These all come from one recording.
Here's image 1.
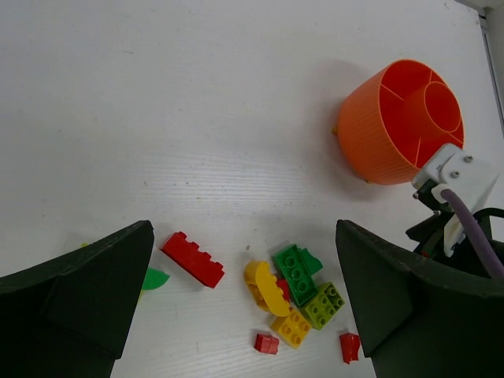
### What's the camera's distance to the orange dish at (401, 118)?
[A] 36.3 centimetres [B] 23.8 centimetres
[A]

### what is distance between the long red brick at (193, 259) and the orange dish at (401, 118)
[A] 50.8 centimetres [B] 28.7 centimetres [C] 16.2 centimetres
[B]

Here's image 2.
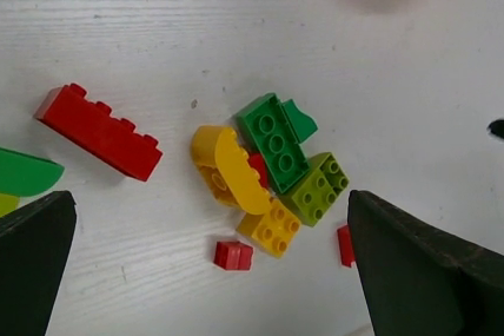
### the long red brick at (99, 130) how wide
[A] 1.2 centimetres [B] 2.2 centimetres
[B]

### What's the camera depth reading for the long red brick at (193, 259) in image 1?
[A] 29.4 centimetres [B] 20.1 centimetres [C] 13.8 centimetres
[A]

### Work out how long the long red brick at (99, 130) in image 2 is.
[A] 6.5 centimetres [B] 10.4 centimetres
[A]

